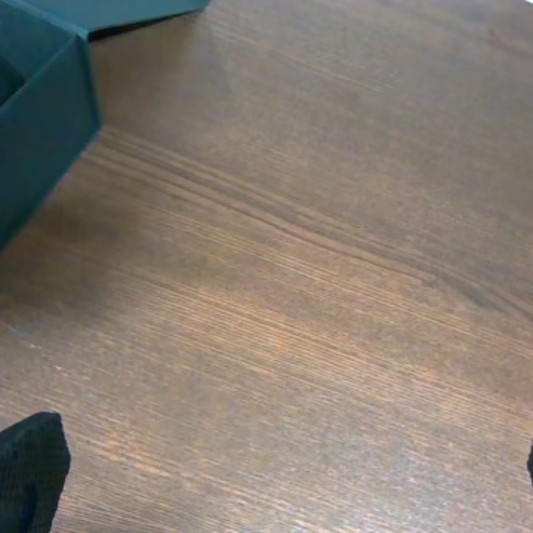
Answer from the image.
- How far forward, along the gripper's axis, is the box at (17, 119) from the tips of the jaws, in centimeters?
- 20.3 cm
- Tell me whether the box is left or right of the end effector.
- Left
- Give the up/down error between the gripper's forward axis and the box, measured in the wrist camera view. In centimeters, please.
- Up 3.5 cm
